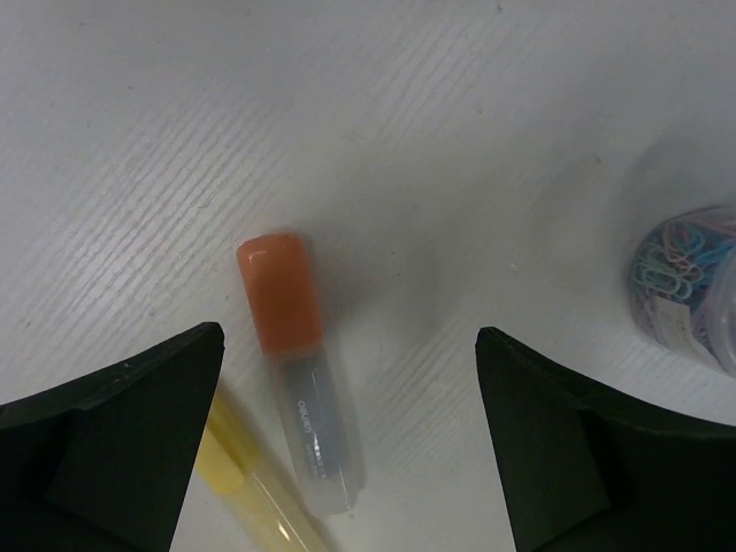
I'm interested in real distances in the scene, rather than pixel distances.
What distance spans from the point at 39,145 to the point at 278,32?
0.095 metres

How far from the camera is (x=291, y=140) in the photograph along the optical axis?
0.543 ft

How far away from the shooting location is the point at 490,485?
201 mm

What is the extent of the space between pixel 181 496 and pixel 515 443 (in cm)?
8.9

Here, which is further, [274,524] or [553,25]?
[274,524]

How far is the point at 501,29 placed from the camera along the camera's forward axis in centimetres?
16.3

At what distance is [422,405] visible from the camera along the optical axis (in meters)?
0.190

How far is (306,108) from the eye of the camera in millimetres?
164

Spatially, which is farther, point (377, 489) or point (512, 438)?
point (377, 489)

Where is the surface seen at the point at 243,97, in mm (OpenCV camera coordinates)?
(-43, -67, 161)

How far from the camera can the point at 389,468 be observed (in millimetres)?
195

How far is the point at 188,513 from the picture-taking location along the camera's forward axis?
0.632 ft

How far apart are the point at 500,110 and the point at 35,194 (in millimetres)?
175

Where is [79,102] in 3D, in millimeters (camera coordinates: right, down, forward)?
(-101, -64, 158)

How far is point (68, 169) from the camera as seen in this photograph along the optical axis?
16.2 centimetres

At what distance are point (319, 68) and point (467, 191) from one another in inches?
2.81
